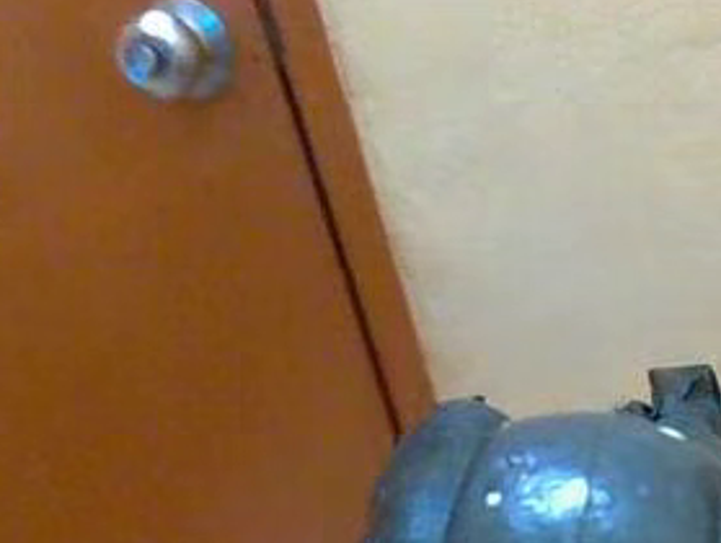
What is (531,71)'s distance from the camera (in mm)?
636

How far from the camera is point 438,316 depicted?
27.66 inches

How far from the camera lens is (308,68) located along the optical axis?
0.668m

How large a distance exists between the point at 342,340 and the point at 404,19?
21.3 cm

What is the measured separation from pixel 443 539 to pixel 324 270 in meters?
0.643

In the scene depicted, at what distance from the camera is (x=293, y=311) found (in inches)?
28.40

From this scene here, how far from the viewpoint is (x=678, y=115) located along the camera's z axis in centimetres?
62.0

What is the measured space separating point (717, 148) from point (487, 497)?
60.1 centimetres

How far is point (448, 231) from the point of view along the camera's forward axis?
0.683m

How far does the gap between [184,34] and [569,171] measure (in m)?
0.245

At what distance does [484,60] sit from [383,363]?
212 mm

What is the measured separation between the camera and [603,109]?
63.1cm

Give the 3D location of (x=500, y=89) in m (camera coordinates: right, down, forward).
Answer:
(0.086, -0.110, 0.645)

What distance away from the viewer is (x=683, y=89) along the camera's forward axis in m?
0.615

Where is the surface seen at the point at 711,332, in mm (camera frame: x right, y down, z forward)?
(225, 38, 653)

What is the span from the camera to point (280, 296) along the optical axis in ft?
2.362

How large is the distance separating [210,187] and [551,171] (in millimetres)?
221

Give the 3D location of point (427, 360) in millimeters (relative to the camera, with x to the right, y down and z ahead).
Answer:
(47, 61, 715)
